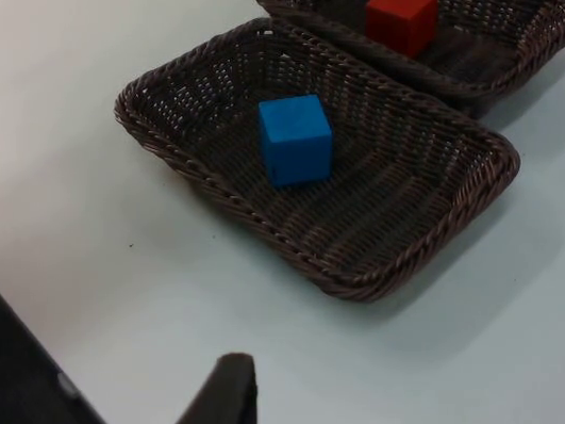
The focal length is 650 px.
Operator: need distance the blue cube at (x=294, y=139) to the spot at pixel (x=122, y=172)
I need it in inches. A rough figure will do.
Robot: That's roughly 7in.
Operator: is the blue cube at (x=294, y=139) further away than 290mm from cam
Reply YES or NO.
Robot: YES
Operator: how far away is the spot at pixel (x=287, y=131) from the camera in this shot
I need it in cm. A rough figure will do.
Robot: About 50cm from the camera.
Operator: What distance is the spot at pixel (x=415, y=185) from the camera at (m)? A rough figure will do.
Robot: Roughly 0.53m from the viewpoint.
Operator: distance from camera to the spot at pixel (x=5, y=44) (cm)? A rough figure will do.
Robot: Depth: 70cm.
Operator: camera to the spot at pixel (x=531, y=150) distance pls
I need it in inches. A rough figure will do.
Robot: About 23in from the camera.
